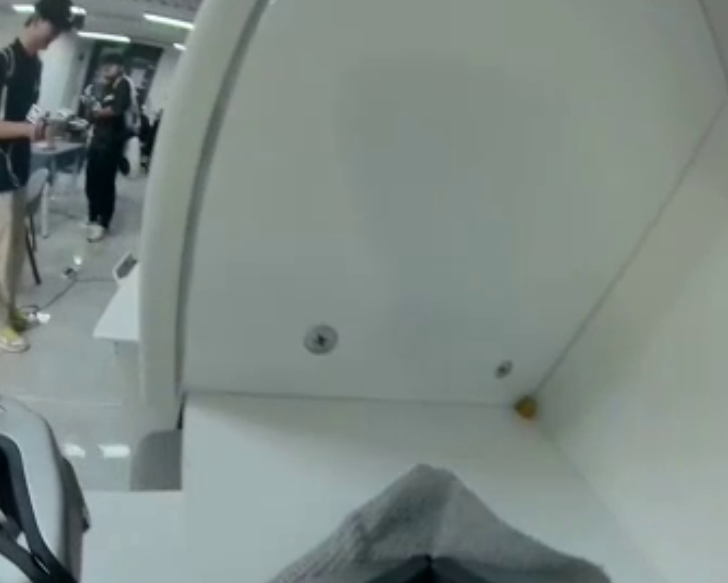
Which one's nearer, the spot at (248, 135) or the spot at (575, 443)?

the spot at (248, 135)

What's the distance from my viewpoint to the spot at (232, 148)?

108 mm

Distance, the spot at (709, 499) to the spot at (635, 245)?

177 mm

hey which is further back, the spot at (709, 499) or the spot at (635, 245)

the spot at (635, 245)

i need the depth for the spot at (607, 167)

151 mm

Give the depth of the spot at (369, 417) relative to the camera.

167 mm

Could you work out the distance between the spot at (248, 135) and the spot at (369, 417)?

136 mm

